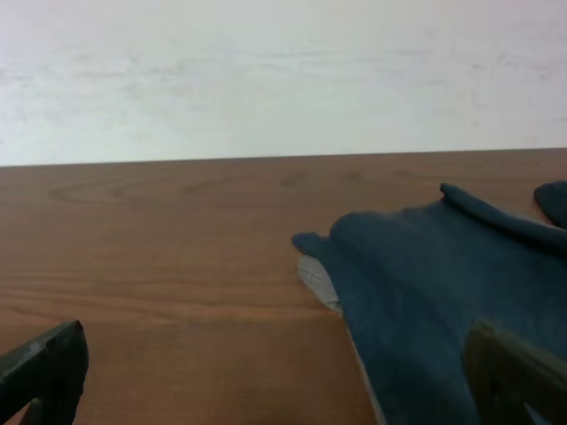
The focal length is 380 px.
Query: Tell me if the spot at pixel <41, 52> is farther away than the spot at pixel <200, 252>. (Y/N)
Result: Y.
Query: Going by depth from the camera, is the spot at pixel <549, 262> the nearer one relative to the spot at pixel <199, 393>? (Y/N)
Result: N.
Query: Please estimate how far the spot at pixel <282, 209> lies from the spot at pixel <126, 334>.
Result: About 22.8cm.
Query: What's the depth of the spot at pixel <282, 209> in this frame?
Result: About 46.6cm.
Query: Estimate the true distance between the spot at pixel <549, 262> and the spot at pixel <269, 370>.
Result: About 26.1cm.
